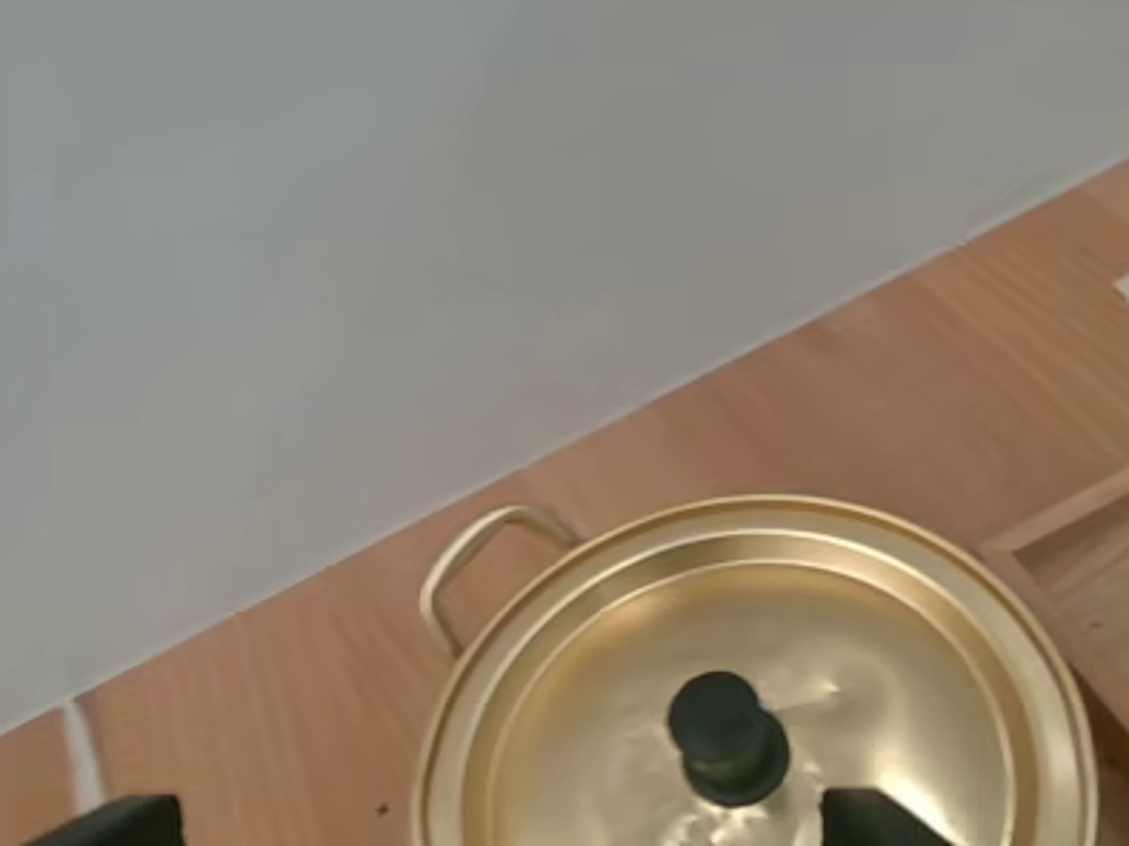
the black knob width, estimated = 25 mm
measured depth of the black knob = 255 mm
